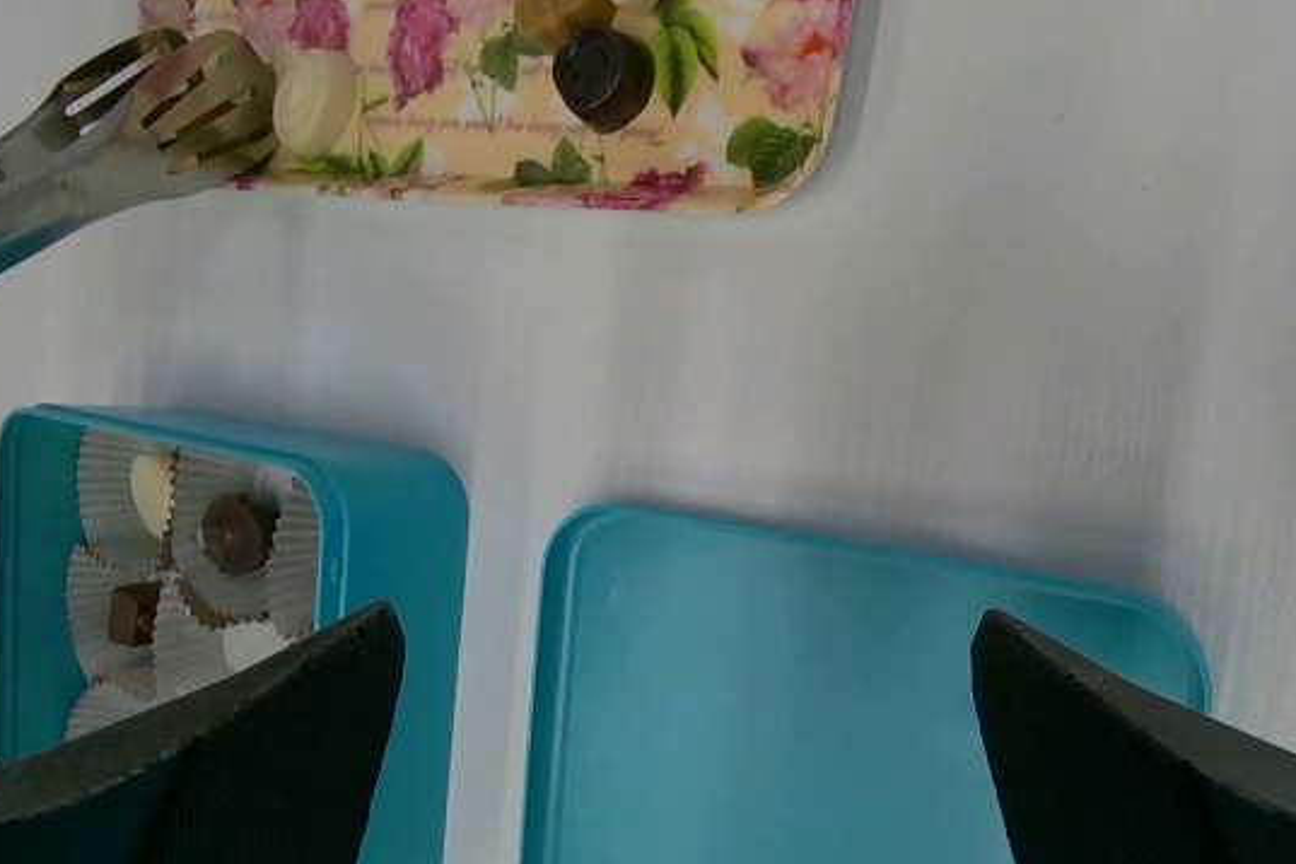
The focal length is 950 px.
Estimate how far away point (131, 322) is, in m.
0.404
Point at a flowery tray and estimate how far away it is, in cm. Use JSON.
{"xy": [469, 121], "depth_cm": 30.5}
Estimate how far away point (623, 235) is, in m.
0.284
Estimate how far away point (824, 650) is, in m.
0.263
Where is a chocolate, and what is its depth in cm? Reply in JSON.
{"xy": [604, 71], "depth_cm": 26.3}
